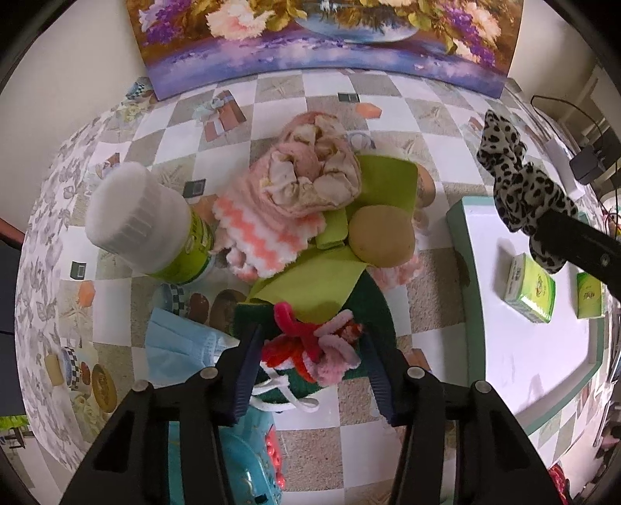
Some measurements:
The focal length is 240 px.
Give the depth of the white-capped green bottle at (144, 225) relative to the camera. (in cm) 9.8 centimetres
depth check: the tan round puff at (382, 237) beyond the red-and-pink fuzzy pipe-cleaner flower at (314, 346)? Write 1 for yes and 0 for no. 1
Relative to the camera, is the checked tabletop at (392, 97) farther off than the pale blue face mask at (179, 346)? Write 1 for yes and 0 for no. 1
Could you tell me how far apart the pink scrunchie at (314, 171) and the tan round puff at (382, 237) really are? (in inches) 2.5 inches
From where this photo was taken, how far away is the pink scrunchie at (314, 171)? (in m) 0.150 metres
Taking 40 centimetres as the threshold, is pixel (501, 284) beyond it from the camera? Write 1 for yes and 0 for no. 0
